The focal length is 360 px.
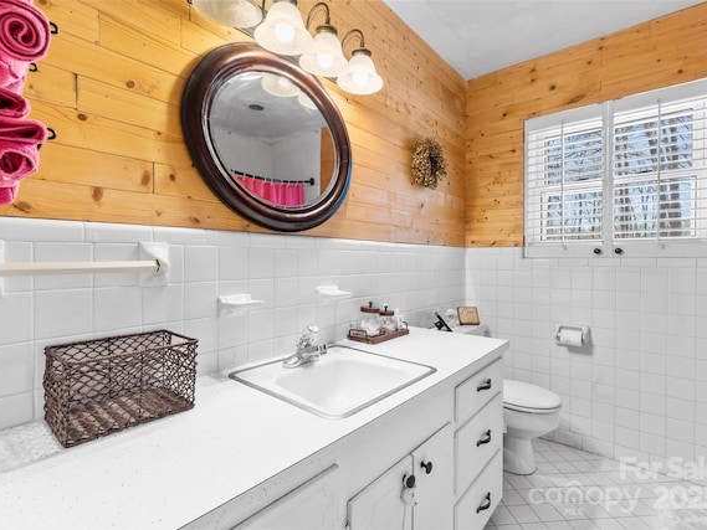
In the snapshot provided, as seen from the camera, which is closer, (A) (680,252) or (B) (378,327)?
(B) (378,327)

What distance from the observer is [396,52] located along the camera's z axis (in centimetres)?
214

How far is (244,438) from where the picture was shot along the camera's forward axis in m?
0.78

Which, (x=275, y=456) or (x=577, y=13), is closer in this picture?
(x=275, y=456)

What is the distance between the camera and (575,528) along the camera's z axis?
5.53 ft

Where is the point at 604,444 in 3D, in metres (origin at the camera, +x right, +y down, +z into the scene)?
(1.56, 1.12, 2.28)

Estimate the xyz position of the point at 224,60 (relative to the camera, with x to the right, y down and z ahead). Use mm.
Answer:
(-442, -700, 1239)

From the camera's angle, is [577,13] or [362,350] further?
[577,13]

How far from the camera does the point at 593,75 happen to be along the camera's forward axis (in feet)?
7.71

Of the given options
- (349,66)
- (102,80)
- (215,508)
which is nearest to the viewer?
(215,508)

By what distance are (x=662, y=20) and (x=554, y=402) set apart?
2.29m

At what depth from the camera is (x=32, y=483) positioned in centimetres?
61

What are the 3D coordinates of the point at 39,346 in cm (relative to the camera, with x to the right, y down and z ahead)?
(-75, 19, 86)

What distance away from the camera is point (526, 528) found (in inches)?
66.3

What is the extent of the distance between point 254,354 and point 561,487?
72.5 inches

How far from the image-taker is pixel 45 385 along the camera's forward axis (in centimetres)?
84

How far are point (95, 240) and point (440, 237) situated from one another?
2.04 m

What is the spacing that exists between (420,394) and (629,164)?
6.97 feet

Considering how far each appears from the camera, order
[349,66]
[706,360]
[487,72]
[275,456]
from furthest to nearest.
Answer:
[487,72]
[706,360]
[349,66]
[275,456]

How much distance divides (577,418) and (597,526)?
787mm

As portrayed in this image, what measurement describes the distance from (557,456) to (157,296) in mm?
2469

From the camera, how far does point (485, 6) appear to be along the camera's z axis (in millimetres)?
2075

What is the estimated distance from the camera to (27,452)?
717 millimetres
